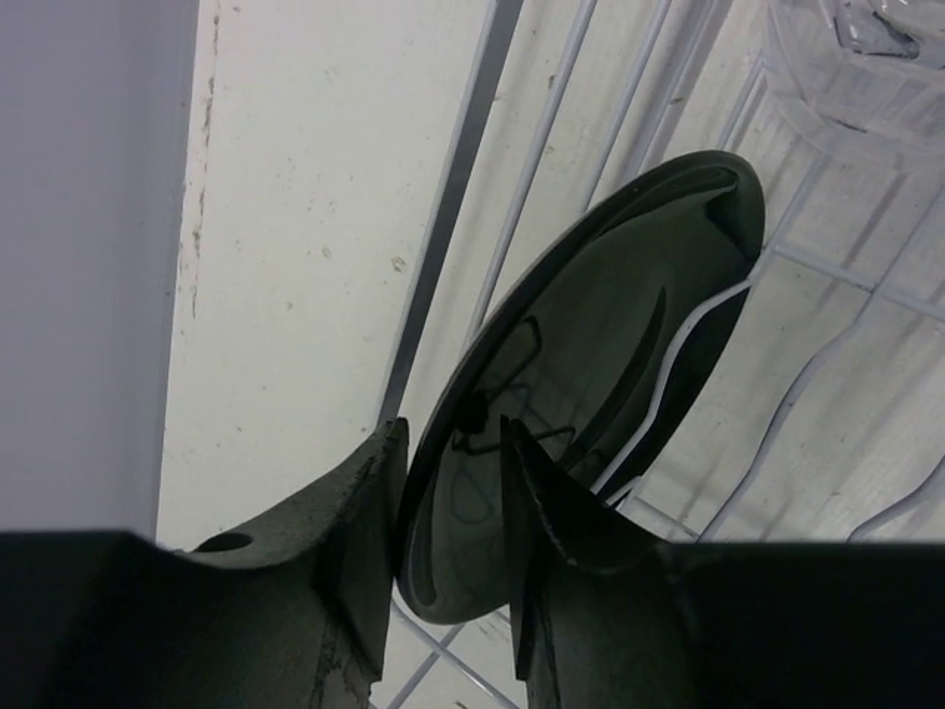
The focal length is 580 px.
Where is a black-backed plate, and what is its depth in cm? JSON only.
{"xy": [566, 358], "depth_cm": 14.5}
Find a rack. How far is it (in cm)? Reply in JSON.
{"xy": [883, 288], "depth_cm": 18.6}
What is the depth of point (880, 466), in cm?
20.1
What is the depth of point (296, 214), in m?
0.307
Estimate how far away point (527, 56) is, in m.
0.225
